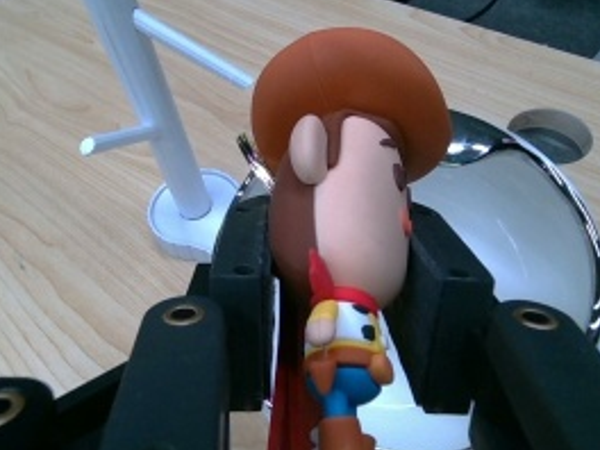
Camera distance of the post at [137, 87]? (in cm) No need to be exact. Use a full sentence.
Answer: The distance between the lens and the post at [137, 87] is 21 centimetres.
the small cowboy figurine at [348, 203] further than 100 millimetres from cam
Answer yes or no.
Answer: No
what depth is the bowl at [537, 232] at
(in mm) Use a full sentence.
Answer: From where the picture was taken, the bowl at [537, 232] is about 183 millimetres away.
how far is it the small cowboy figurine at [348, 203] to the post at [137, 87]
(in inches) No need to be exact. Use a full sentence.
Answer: The vector from the small cowboy figurine at [348, 203] to the post at [137, 87] has a length of 6 inches.
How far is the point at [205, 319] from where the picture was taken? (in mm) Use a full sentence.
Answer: Along the camera's viewing axis, the point at [205, 319] is 70 millimetres out.
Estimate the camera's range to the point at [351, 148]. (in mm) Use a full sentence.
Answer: The point at [351, 148] sits 90 millimetres from the camera.
